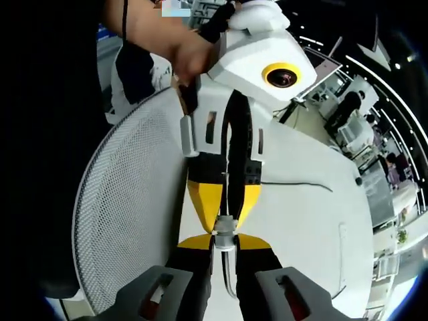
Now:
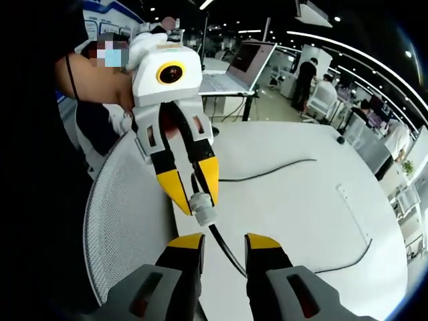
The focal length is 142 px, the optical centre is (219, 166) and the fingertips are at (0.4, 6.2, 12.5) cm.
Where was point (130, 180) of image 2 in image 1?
[153, 137]
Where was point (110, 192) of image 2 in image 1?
[127, 146]
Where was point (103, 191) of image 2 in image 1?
[119, 142]
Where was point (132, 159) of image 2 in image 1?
[163, 118]
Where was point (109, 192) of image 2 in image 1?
[126, 145]
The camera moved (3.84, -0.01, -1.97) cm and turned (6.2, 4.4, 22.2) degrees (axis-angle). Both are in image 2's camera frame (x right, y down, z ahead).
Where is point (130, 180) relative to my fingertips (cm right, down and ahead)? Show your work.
Match in image 1: (153, 137)
Lens distortion: too large to triangulate
Depth: about 25.1 cm
Right of the camera: about -18.6 cm
Down from the camera: about 2.9 cm
Offset = (right, down, depth) - fingertips = (-18.6, 2.9, 25.1) - (0.4, 6.2, 12.5) = (-19.0, -3.3, 12.6) cm
Between the fingers? no
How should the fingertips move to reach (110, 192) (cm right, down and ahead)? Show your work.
Match in image 1: (127, 146)
Lens distortion: too large to triangulate
Depth: about 19.3 cm
Right of the camera: about -19.3 cm
Down from the camera: about 4.7 cm
Offset = (right, down, depth) - fingertips = (-19.3, 4.7, 19.3) - (0.4, 6.2, 12.5) = (-19.7, -1.5, 6.8) cm
Between the fingers? no
